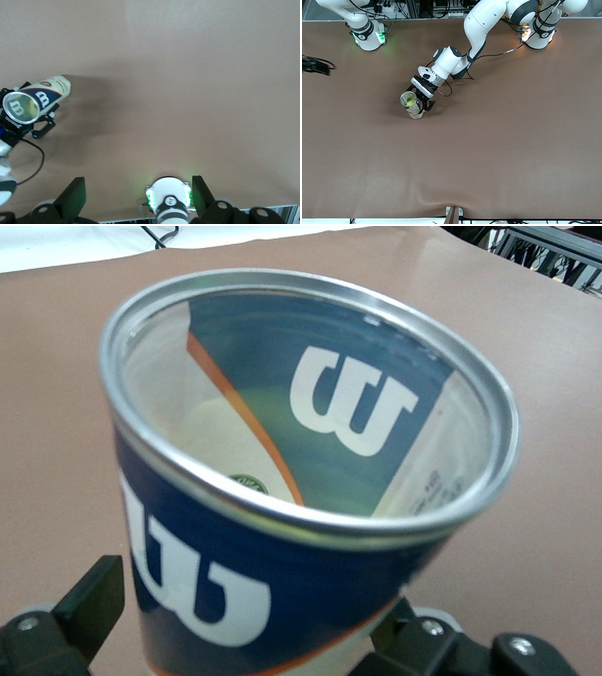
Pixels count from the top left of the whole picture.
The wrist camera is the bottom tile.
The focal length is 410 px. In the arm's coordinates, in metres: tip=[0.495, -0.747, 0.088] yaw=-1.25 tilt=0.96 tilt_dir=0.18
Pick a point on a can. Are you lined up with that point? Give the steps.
Can: pixel (298, 489)
Going straight down, the gripper lands at: (222, 662)
Offset right in the image ≈ 0.015 m
Offset up in the image ≈ 0.021 m
Image right, in the arm's axes = (cos(yaw), sin(yaw)) = (cos(-1.25), sin(-1.25)) = (0.315, -0.949)
Image up, in the arm's axes = (-sin(yaw), cos(yaw)) = (0.949, 0.315)
Move = offset right × image right + offset up × image up = 0.015 × (0.315, -0.949) + 0.021 × (0.949, 0.315) = (0.025, -0.008) m
New position = tip + move = (0.495, -0.747) + (0.025, -0.008) = (0.520, -0.755) m
Length of the move = √(0.025² + (-0.008)²) = 0.026 m
Lined up (within 0.02 m)? 0.026 ≥ 0.02, so no
